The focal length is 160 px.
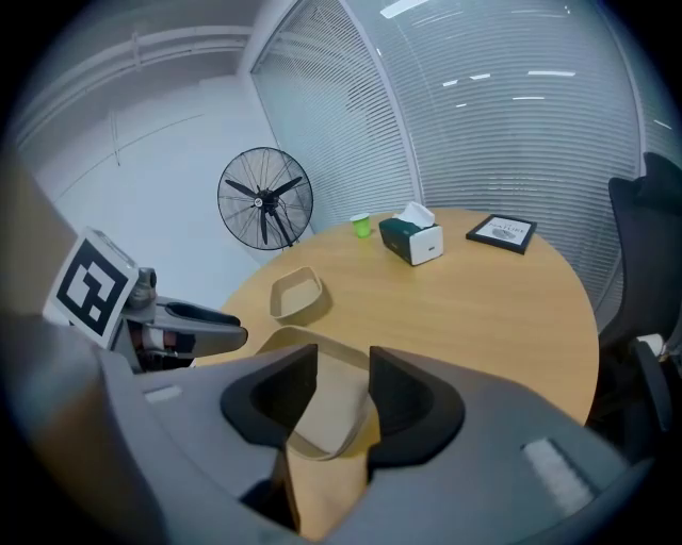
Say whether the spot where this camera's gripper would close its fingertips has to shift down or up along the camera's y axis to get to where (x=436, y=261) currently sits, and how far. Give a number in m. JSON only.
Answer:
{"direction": "up", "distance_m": 0.070}

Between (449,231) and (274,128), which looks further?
(274,128)

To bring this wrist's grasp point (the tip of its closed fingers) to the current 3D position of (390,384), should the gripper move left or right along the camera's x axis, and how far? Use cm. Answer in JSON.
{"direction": "right", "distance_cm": 3.3}

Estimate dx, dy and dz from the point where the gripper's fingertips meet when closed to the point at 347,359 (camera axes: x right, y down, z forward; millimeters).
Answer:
(12, 62, 83)

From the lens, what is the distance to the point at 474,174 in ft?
1.686

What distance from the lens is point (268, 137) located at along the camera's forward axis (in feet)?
3.857

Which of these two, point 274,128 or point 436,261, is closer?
point 436,261

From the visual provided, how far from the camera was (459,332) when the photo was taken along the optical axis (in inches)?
7.10

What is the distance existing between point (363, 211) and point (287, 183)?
57.0 centimetres

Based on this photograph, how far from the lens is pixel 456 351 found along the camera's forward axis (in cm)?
16.2

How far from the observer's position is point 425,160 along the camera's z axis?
2.046ft

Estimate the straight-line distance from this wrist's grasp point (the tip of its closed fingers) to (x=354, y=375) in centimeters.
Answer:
11.0

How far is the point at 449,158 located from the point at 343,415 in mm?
898

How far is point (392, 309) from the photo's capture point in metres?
0.259

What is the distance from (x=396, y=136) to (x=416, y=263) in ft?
2.316

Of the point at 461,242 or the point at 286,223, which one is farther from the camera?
the point at 286,223

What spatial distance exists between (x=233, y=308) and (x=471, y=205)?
102.9 centimetres

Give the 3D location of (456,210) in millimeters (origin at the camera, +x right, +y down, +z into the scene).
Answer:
(453, -237, 547)

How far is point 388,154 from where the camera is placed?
0.715 metres

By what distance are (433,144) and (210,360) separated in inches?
42.28

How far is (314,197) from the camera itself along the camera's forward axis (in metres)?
1.274

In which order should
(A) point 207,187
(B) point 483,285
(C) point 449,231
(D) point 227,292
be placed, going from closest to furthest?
(B) point 483,285 → (C) point 449,231 → (A) point 207,187 → (D) point 227,292

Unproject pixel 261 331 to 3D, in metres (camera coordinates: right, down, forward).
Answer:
(-0.175, 0.134, 0.309)

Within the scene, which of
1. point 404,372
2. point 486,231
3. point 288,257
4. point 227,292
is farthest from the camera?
point 227,292

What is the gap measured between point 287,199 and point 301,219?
194mm

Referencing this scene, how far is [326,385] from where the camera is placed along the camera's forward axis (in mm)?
178

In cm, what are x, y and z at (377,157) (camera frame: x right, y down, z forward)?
(18.4, -60.6, 75.7)
